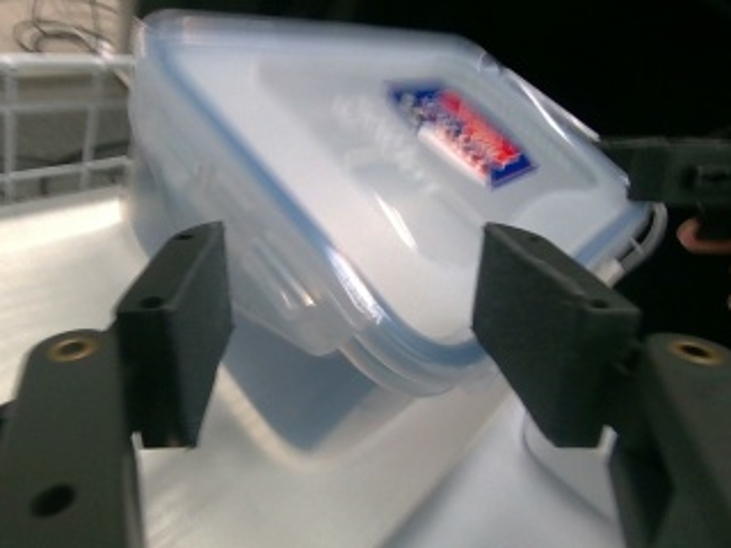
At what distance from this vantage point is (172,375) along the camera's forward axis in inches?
2.82

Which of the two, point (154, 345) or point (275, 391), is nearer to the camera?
point (154, 345)

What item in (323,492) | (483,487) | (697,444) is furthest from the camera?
(483,487)

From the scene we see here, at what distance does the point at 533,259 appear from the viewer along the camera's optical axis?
9.0 centimetres

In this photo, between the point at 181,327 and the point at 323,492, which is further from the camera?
the point at 323,492

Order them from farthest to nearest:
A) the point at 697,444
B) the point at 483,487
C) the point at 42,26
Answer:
the point at 42,26 > the point at 483,487 > the point at 697,444

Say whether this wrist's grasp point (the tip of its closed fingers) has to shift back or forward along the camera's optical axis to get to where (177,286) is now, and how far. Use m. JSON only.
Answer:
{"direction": "back", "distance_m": 0.037}

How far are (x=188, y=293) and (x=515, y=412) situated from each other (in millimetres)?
483

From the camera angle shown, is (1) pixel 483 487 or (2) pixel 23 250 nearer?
(2) pixel 23 250

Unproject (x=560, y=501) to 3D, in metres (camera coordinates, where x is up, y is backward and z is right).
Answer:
(-0.203, -0.458, 0.173)

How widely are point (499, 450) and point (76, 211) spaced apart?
413 millimetres

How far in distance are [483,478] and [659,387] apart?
40.2cm

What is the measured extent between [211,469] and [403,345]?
0.066 metres

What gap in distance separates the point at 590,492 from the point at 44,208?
0.486 meters

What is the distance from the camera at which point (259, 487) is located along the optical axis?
0.130 m

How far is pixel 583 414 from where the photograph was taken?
0.272ft

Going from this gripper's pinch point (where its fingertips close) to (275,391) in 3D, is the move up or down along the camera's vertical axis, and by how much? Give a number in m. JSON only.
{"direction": "down", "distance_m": 0.031}

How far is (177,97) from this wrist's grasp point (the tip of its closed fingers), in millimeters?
64

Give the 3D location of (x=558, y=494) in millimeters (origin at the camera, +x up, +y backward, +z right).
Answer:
(-199, -462, 173)

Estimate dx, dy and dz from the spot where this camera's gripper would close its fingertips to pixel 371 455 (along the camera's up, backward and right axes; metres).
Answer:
(-0.054, -0.042, 0.002)

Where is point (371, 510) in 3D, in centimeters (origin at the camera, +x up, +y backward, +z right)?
(-6.8, -14.2, 0.1)

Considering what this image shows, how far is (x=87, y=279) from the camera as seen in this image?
0.150m

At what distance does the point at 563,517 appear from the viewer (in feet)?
1.466

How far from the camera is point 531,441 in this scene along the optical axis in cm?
48.4

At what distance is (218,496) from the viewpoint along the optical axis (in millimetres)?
124

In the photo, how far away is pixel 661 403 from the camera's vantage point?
6.8 centimetres

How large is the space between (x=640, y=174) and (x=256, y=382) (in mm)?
173
